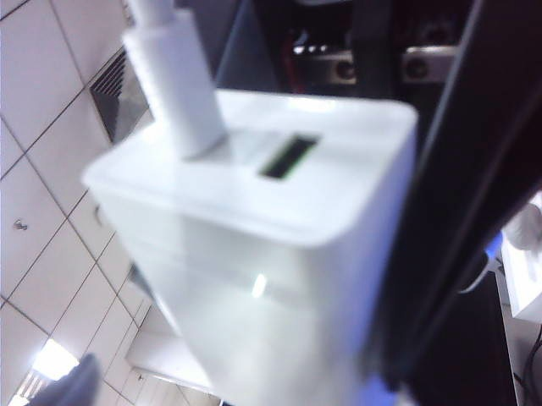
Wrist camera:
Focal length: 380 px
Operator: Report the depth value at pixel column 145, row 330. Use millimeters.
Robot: The range from the camera to pixel column 145, row 330 is 3219 millimeters.
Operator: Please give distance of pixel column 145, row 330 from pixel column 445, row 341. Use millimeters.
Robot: The Euclidean distance from pixel column 145, row 330 to pixel column 445, row 341 measures 3188 millimeters.
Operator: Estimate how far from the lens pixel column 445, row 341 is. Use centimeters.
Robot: In camera coordinates, pixel column 445, row 341 has a depth of 45.0 centimeters.
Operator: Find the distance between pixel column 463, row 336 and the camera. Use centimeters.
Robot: The distance between the lens and pixel column 463, row 336 is 45.6 centimeters.
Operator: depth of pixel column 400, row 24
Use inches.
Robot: Pixel column 400, row 24 is at a depth of 3.9 inches.
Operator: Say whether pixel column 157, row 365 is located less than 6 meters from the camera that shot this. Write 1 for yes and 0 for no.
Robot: 1
